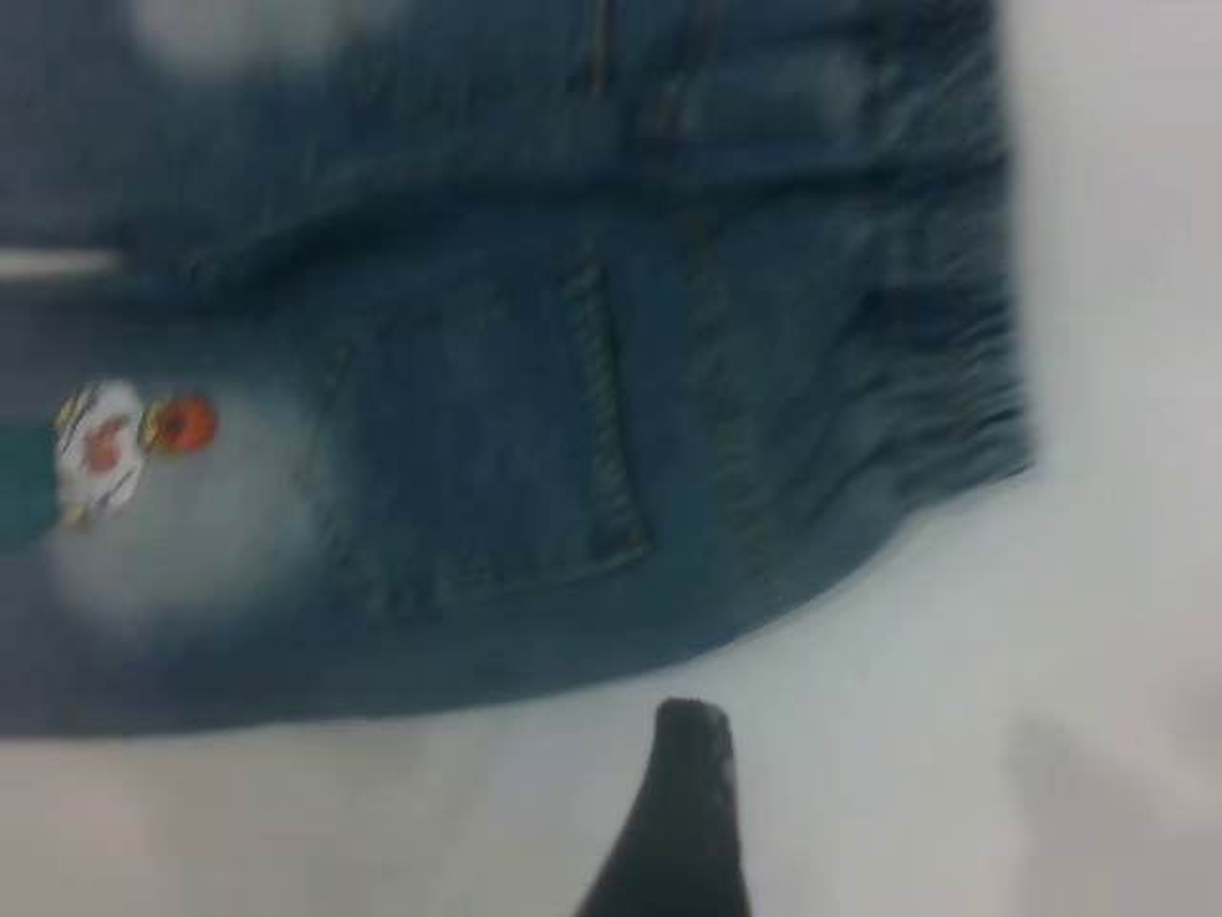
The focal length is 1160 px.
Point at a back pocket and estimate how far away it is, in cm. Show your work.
Pixel: (464, 472)
Edges: (440, 300), (490, 594)
Apparent size = √((490 − 440)² + (594 − 300)²) = 298 px
Physical size ≈ 11.7 cm
Distance = focal length × physical size / apparent size = 1160 × 11.7 / 298 = 45.5 cm
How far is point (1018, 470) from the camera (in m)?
0.370
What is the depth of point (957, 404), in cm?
37.3
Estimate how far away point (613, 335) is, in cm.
42.1
